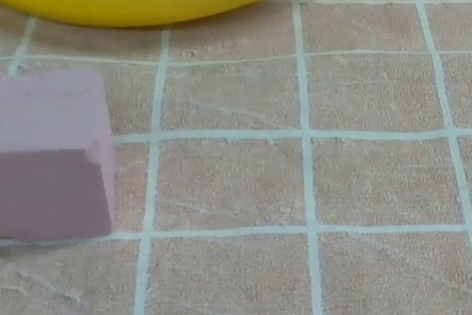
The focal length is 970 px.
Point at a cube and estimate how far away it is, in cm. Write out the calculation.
Location: (39, 133)
Opposite edges: (32, 74), (47, 240)
Apparent size = sqrt((47 - 32)**2 + (240 - 74)**2) = 167 px
Real size ~ 4.7 cm
Depth = focal length * real size / apparent size = 970 * 4.7 / 167 = 27.3 cm
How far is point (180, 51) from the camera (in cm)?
34.2
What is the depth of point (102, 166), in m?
0.26
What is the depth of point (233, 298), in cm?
26.4
